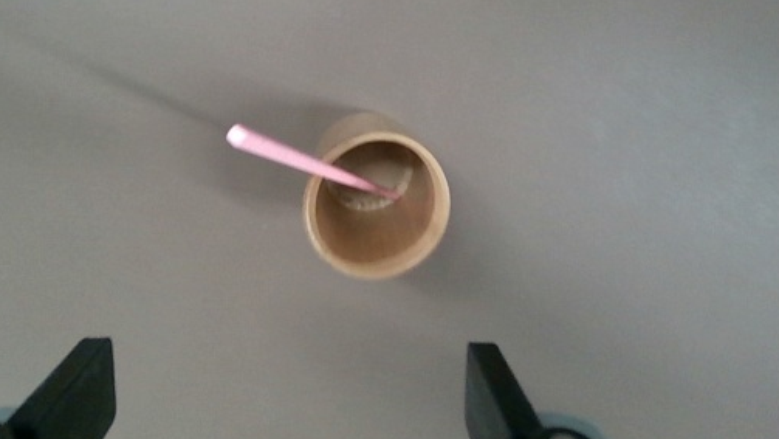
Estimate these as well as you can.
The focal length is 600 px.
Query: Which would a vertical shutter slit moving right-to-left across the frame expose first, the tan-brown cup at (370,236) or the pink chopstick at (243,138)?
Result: the tan-brown cup
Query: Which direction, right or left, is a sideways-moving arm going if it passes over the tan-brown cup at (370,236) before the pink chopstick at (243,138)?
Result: left
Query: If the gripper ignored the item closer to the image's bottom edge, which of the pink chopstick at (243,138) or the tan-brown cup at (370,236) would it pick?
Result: the pink chopstick
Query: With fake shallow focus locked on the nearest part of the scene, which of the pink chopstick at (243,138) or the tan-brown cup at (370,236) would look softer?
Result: the tan-brown cup
